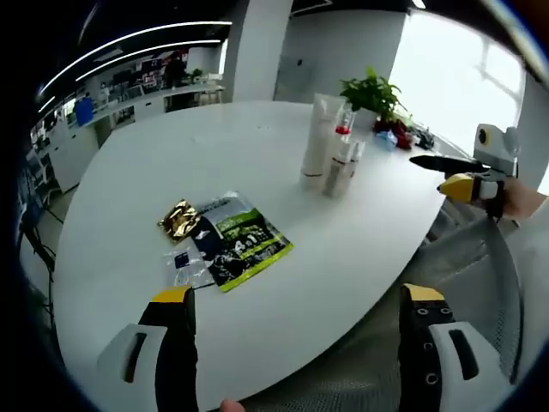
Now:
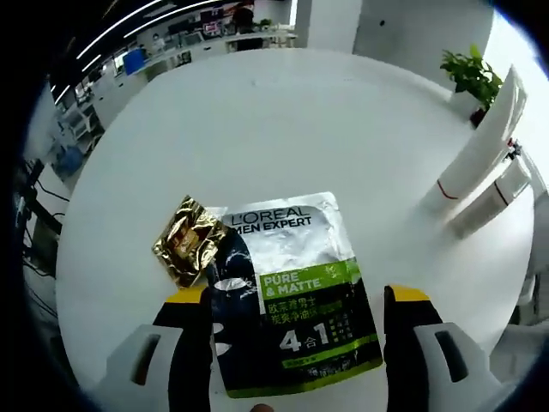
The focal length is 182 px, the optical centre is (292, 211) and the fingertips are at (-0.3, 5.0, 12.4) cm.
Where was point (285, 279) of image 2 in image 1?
[227, 222]
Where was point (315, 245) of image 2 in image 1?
[236, 208]
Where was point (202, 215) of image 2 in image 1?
[189, 209]
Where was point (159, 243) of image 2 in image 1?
[162, 221]
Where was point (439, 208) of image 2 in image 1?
[311, 185]
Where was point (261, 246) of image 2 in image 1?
[213, 215]
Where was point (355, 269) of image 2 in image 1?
[256, 211]
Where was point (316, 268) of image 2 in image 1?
[239, 214]
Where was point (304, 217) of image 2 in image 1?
[230, 200]
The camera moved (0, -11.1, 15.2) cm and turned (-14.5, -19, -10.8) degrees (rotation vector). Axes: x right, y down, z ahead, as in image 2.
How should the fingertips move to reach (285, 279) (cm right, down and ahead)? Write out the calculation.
Match in image 1: (227, 222)
Lens distortion: small
Corrected for the turn = (227, 222) rotated by (14.5, 19, 10.8) degrees = (293, 170)
Parallax in y = 170 − 279 = -109 px
Pixels from centre = 170 − 211 = -41 px
Depth = (focal length × move down − pixels from centre × move ahead) ÷ parallax = (182 × (-11.1) − (-41) × 15.2) ÷ (-109) = (-2020.2 − (-623.2)) ÷ (-109) = -1397 ÷ (-109) = 12.8 cm
Right of the camera ≈ -0.5 cm
Down from the camera ≈ 5.0 cm
Offset = (right, down, depth) − fingertips = (-0.5, 5.0, 12.8) − (-0.3, 5.0, 12.4) = (-0.2, 0.0, 0.4) cm
Between the fingers? yes
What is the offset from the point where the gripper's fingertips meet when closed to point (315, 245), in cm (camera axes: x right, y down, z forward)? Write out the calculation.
Match in image 1: (236, 208)
Lens distortion: small
Corrected for the turn = (236, 208) rotated by (14.5, 19, 10.8) degrees = (303, 157)
Parallax in y = 157 − 245 = -88 px
Pixels from centre = 157 − 211 = -54 px
Depth = (focal length × move down − pixels from centre × move ahead) ÷ parallax = (182 × (-11.1) − (-54) × 15.2) ÷ (-88) = (-2020.2 − (-820.8)) ÷ (-88) = -1199.4 ÷ (-88) = 13.6 cm
Right of the camera = (x − centre x) × depth ÷ focal length = (315 − 292) × 13.6 ÷ 182 = 1.7 cm
Down from the camera = (y − centre y) × depth ÷ focal length = (245 − 211) × 13.6 ÷ 182 = 2.5 cm
Offset = (right, down, depth) − fingertips = (1.7, 2.5, 13.6) − (-0.3, 5.0, 12.4) = (2.0, -2.5, 1.2) cm
Between the fingers? no
